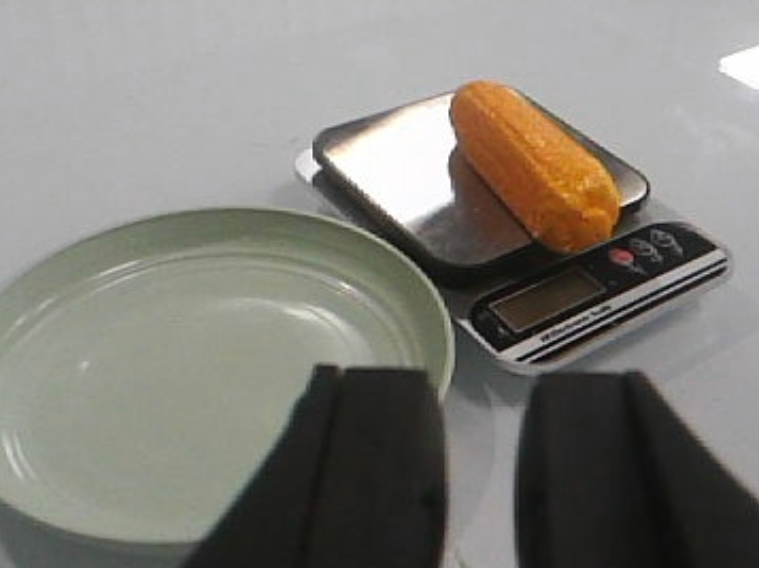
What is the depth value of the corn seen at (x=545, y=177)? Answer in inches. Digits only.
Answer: 18.6
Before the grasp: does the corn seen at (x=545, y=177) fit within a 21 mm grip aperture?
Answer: no
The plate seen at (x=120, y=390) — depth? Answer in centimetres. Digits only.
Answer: 43.3
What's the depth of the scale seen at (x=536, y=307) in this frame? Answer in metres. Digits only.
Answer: 0.474
